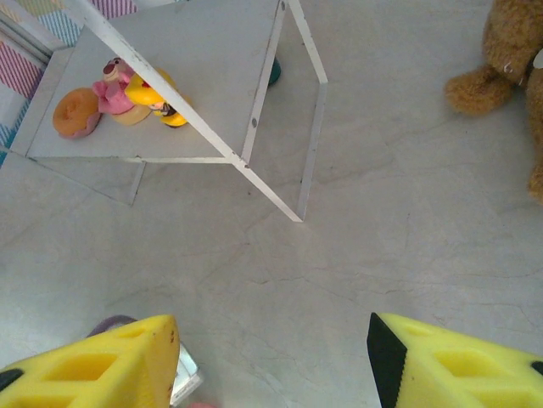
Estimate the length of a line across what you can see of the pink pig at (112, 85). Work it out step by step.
True size: about 5.2 cm
Opposite edges: (112, 59), (112, 114)
Apparent size = 114 - 59 = 55 px
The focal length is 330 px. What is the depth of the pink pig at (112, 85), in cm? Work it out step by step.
Depth = focal length * true size / apparent size = 330 * 5.2 / 55 = 31.2 cm
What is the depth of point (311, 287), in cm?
37.0
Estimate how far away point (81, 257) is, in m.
0.52
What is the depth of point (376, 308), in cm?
33.8
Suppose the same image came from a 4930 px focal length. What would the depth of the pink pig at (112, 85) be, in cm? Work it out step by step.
Depth = focal length * true size / apparent size = 4930 * 5.2 / 55 = 466.1 cm
